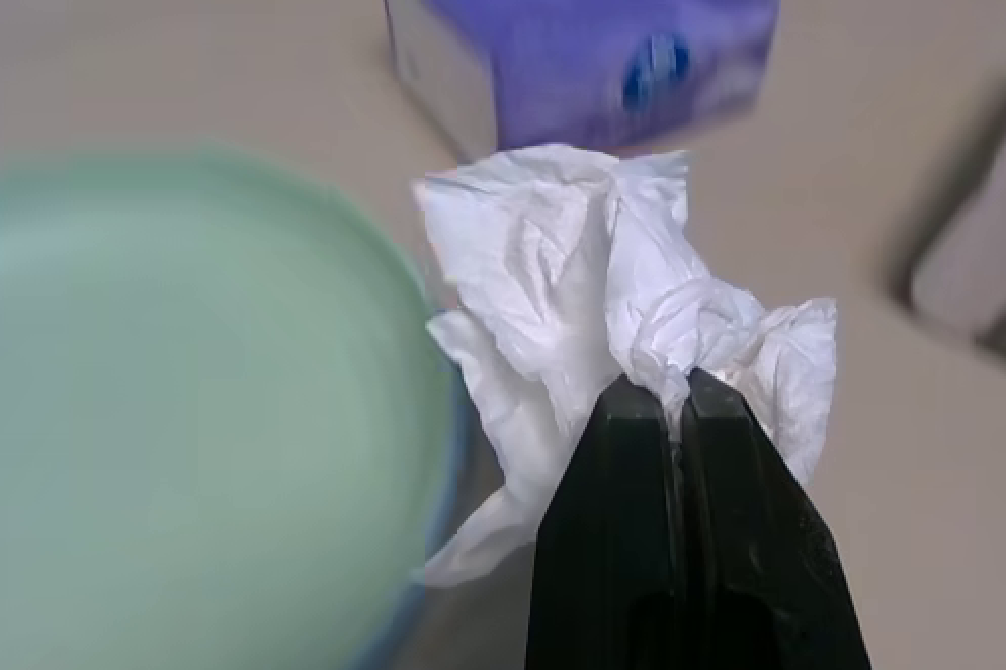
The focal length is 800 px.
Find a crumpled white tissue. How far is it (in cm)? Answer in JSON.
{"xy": [608, 298], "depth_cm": 12.7}
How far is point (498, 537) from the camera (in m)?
0.13
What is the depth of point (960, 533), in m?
0.21
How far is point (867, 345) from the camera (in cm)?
24.5
